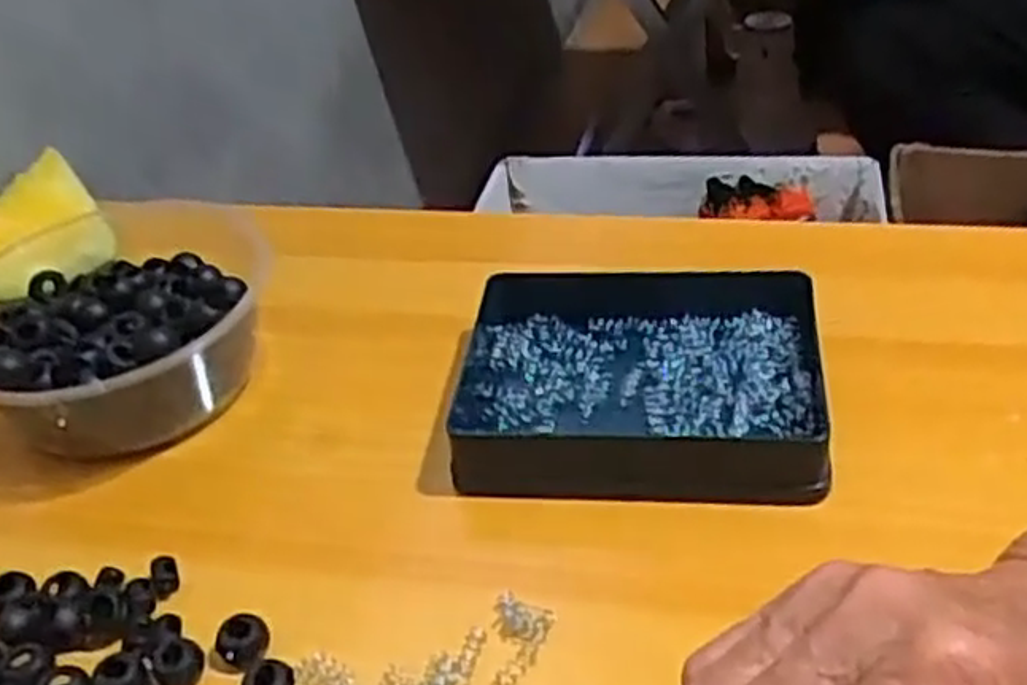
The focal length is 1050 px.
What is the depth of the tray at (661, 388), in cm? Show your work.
Edges: (451, 398), (828, 398)
Physical size ≈ 15.8 cm
Apparent size = 828 - 451 = 377 px
Distance = focal length * physical size / apparent size = 1050 * 15.8 / 377 = 44.0 cm
